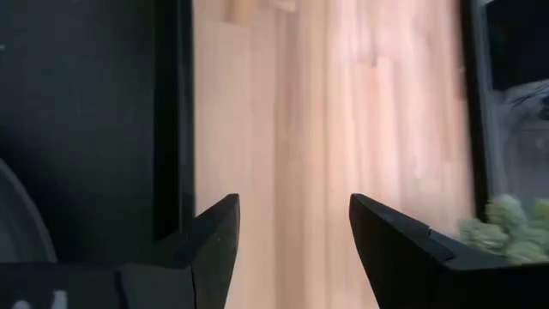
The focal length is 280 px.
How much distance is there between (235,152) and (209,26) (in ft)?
0.300

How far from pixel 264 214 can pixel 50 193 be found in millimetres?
128

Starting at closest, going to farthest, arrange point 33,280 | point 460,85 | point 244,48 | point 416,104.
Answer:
1. point 33,280
2. point 244,48
3. point 416,104
4. point 460,85

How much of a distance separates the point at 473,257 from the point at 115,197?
167 mm

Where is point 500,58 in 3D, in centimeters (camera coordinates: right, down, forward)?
(150.1, -63.6, 181.7)

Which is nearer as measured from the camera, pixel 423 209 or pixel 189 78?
pixel 189 78

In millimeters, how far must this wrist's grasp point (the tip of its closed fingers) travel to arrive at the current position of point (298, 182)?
112

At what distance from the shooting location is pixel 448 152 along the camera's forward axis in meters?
0.318

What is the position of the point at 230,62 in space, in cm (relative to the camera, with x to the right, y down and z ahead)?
(-3.0, -6.8, 20.3)

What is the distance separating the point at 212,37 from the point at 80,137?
107mm

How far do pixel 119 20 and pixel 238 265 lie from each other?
0.175m

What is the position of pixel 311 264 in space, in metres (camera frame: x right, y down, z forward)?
(0.031, 0.086, 0.220)

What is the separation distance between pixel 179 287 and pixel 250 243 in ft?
0.502

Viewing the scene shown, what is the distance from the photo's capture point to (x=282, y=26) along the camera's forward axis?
0.743 feet

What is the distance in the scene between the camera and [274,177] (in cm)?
21.1

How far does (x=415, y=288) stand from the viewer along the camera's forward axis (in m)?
0.068

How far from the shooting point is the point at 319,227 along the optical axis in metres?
0.226

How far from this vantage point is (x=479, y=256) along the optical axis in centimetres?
6.1

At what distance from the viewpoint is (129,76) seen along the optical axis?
169mm

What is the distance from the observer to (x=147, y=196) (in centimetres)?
16.7

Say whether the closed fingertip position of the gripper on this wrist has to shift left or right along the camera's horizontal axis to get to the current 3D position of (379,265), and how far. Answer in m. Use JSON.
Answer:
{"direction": "right", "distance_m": 0.022}

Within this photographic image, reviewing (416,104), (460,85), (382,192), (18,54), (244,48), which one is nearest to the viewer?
(18,54)

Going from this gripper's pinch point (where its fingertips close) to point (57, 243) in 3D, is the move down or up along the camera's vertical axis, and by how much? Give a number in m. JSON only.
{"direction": "down", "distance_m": 0.027}

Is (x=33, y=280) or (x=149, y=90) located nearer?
(x=33, y=280)

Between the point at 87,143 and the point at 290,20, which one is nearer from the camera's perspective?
the point at 87,143

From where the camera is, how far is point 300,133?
22.5 centimetres

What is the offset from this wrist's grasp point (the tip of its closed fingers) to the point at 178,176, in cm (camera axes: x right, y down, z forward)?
(-6.3, -0.7, 4.7)
